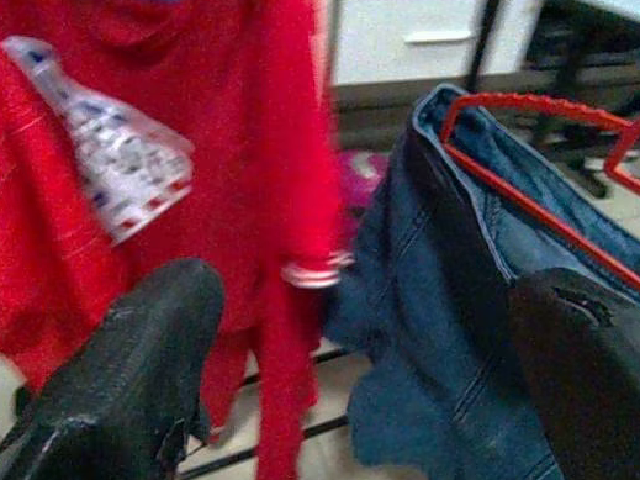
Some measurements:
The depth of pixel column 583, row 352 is 7.4 centimetres.
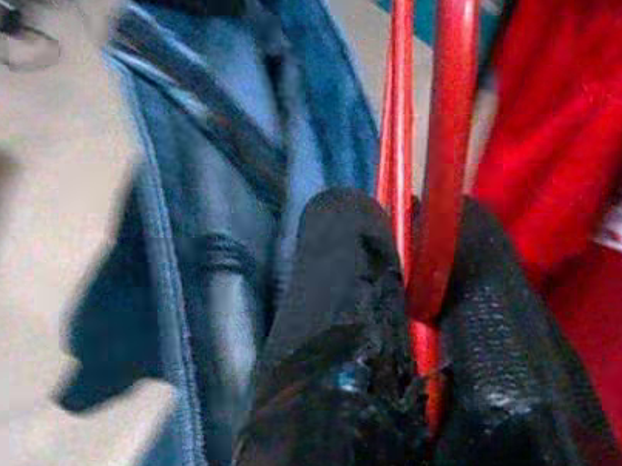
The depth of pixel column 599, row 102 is 45.7 centimetres.
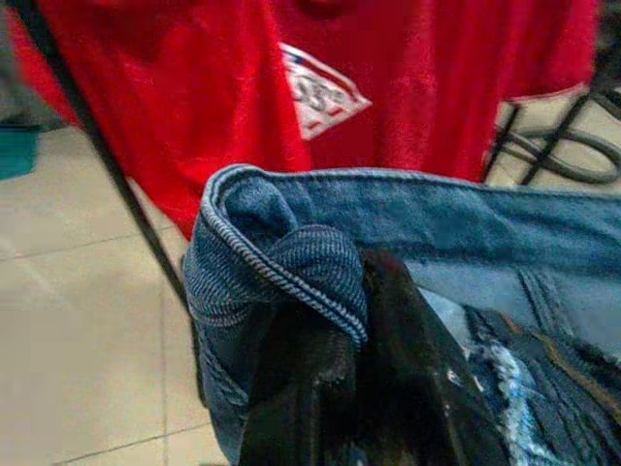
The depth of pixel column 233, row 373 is 8.9 centimetres.
